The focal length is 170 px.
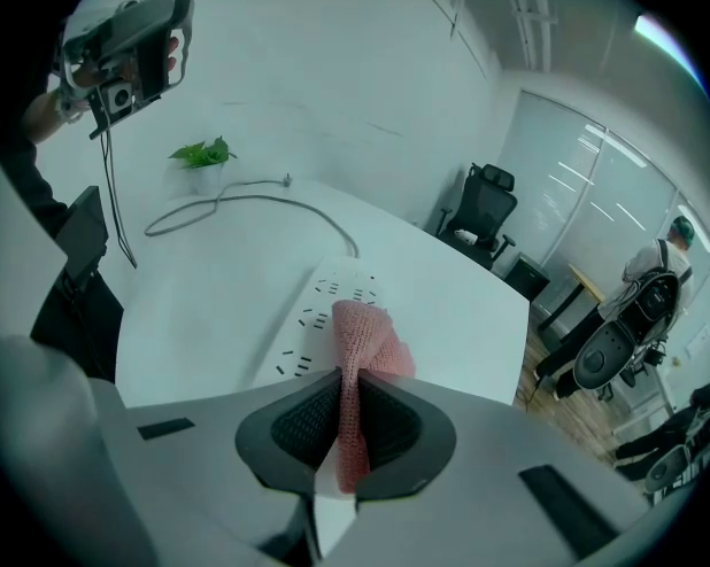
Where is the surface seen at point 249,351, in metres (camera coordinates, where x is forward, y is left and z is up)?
(0.142, 0.098, -0.064)

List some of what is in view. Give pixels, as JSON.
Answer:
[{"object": "cloth", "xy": [367, 340]}, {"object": "power strip", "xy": [313, 327]}]

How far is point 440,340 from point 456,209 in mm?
2563

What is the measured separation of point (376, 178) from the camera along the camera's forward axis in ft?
3.18

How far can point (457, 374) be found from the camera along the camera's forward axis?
0.16 metres

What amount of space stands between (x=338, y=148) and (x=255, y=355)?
90.7cm

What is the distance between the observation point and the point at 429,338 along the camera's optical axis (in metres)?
0.19

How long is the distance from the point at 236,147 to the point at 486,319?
2.837 feet

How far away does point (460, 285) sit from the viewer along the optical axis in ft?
0.93

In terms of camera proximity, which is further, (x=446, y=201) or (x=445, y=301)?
(x=446, y=201)

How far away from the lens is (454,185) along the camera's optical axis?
1.68 meters

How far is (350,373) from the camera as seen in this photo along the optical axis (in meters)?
0.10

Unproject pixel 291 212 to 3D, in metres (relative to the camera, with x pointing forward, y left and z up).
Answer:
(0.386, 0.153, 0.169)

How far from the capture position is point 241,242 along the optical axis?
0.27 m

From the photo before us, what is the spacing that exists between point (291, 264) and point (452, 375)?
24.9 centimetres

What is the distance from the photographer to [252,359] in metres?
0.14

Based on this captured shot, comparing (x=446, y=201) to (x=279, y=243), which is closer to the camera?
(x=279, y=243)

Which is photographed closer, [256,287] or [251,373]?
[251,373]
